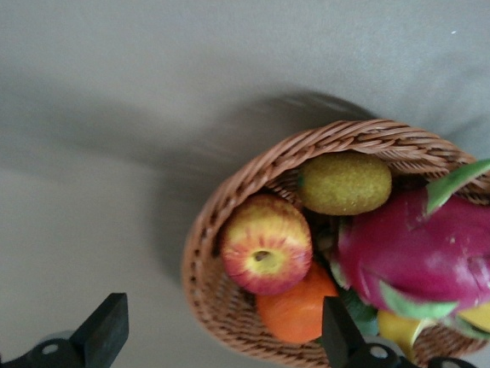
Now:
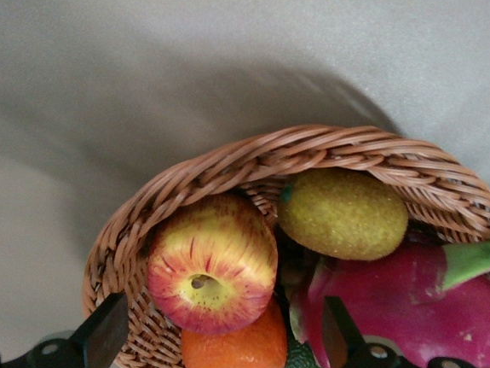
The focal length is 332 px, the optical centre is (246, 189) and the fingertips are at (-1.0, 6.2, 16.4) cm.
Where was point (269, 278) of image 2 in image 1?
[306, 241]
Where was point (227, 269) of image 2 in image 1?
[275, 241]
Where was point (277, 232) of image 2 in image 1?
[304, 211]
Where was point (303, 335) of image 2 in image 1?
[347, 281]
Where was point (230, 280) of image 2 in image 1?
[279, 248]
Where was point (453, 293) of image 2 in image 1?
[436, 214]
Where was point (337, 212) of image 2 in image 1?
[335, 182]
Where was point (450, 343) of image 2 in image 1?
[441, 247]
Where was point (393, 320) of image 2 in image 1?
[399, 245]
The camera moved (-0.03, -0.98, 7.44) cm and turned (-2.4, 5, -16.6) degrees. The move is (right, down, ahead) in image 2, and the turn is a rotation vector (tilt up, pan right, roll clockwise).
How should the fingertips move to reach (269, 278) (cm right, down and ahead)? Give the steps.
In image 1: (306, 241)
Lens distortion: small
Corrected for the turn = (306, 241) rotated by (2.4, -5, 16.6) degrees = (262, 237)
Disparity in y = 237 − 278 = -41 px
Pixels from centre = 237 − 189 = 48 px
Depth = (focal length × move down − pixels from centre × move ahead) / disparity = (332 × (-0.98) − 48 × 7.44) / (-41) = (-325.36 − 357.12) / (-41) = -682.48 / (-41) = 16.6 cm
Right of the camera = (x − centre x) × depth / focal length = (269 − 246) × 16.6 / 332 = 1.2 cm
Down from the camera = (y − centre y) × depth / focal length = (278 − 189) × 16.6 / 332 = 4.5 cm
Offset = (right, down, depth) − fingertips = (1.2, 4.5, 16.6) − (-1.0, 6.2, 16.4) = (2.2, -1.7, 0.2) cm
Would the fingertips close on that exact spot? maybe
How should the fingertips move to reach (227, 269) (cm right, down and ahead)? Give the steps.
In image 1: (275, 241)
Lens distortion: small
Corrected for the turn = (275, 241) rotated by (2.4, -5, 16.6) degrees = (232, 229)
Disparity in y = 229 − 269 = -40 px
Pixels from centre = 229 − 189 = 40 px
Depth = (focal length × move down − pixels from centre × move ahead) / disparity = (332 × (-0.98) − 40 × 7.44) / (-40) = (-325.36 − 297.6) / (-40) = -622.96 / (-40) = 15.6 cm
Right of the camera = (x − centre x) × depth / focal length = (227 − 246) × 15.6 / 332 = -0.9 cm
Down from the camera = (y − centre y) × depth / focal length = (269 − 189) × 15.6 / 332 = 3.8 cm
Offset = (right, down, depth) − fingertips = (-0.9, 3.8, 15.6) − (-1.0, 6.2, 16.4) = (0.1, -2.4, -0.8) cm
Would the fingertips close on that exact spot? no
